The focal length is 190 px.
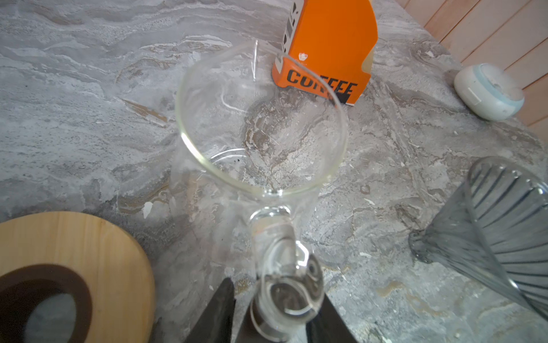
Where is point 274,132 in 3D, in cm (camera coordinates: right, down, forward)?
(0.7, -4.7, 22.0)

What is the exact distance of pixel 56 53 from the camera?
198mm

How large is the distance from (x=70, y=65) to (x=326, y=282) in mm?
319

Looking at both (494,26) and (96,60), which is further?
(494,26)

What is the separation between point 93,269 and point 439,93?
0.50m

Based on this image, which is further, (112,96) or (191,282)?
(112,96)

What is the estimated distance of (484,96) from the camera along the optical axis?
313 millimetres

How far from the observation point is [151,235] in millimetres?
153

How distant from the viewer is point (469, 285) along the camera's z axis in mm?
200

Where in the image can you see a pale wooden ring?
(74, 252)

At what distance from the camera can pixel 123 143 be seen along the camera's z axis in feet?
0.58

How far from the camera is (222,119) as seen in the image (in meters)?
0.21

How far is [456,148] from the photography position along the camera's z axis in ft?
0.94

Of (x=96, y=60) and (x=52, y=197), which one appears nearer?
(x=52, y=197)

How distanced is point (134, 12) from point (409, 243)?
419mm

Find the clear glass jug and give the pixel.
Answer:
(260,133)

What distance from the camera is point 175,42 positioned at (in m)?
0.24

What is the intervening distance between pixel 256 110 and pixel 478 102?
38.1 cm

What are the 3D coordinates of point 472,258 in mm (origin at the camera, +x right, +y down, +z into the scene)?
(143, 53, 133)
